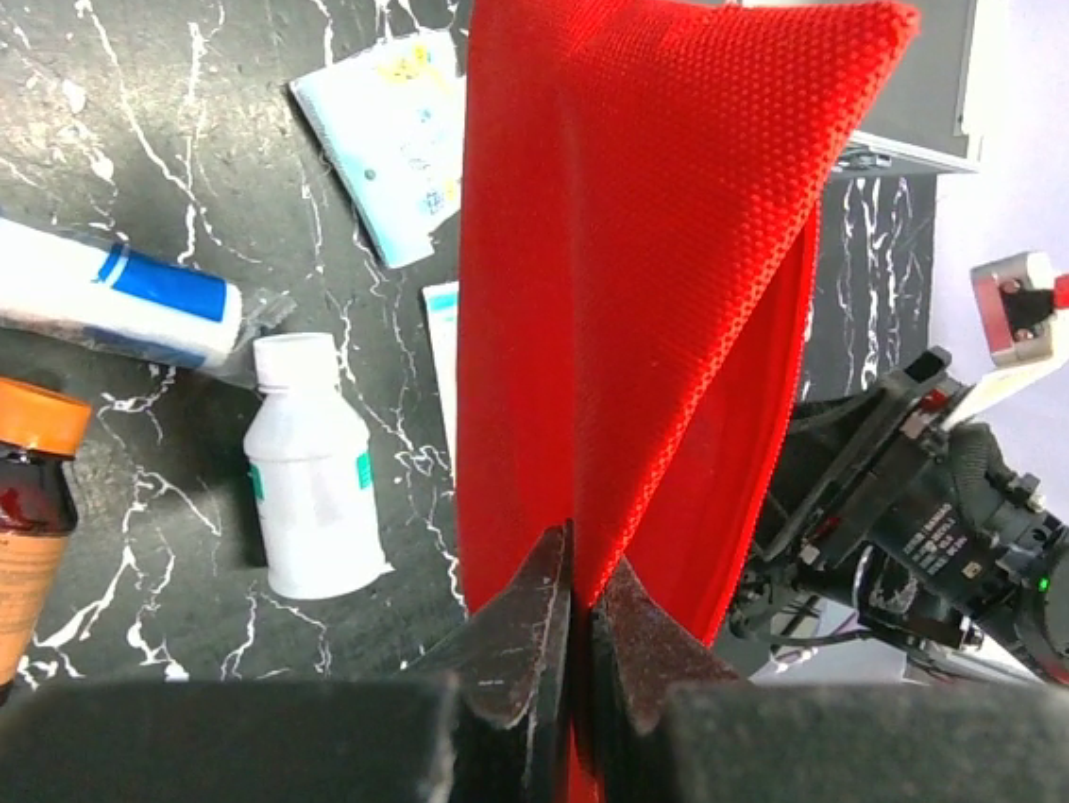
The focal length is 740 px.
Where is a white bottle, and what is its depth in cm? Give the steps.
Position in the image: (308, 441)
Edges: (291, 335), (327, 595)
Size in the image = √((327 - 291)² + (595 - 335)²) = 262 px
Actual size ≈ 10.0 cm
Depth = focal length · actual size / size in the image = 740 · 10.0 / 262 = 28.2 cm
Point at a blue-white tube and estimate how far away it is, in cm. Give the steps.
Position in the image: (95, 295)
Edges: (103, 347), (126, 246)
Size in the image = √((126 - 103)² + (347 - 246)²) = 104 px
Actual size ≈ 3.3 cm
Depth = focal length · actual size / size in the image = 740 · 3.3 / 104 = 23.5 cm
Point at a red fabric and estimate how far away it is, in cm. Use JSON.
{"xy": [656, 140], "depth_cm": 9.2}
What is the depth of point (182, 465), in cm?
28.0
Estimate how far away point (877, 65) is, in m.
0.076
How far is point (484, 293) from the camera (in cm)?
14.9
